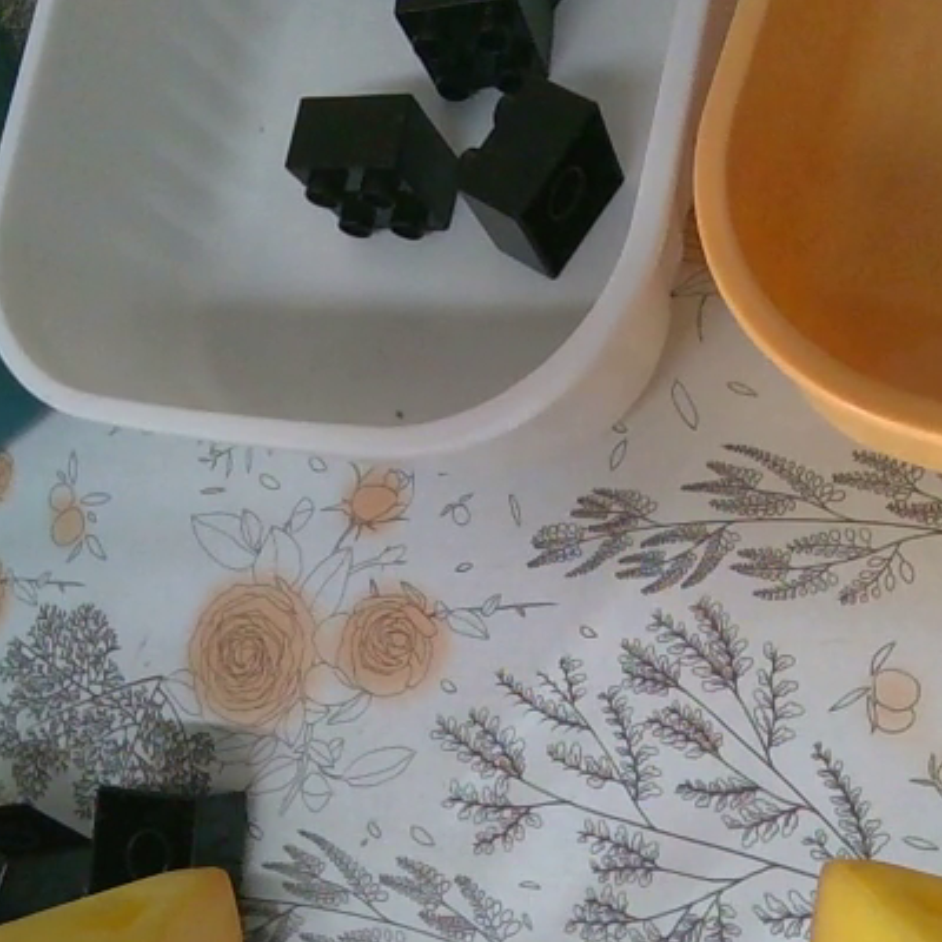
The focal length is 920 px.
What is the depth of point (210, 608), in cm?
25.5
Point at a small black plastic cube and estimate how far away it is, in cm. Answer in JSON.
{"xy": [542, 180], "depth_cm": 20.4}
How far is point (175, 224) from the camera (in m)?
0.261
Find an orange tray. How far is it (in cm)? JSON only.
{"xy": [919, 203], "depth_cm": 20.5}
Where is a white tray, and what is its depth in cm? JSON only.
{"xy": [166, 281], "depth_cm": 26.1}
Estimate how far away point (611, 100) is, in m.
0.236
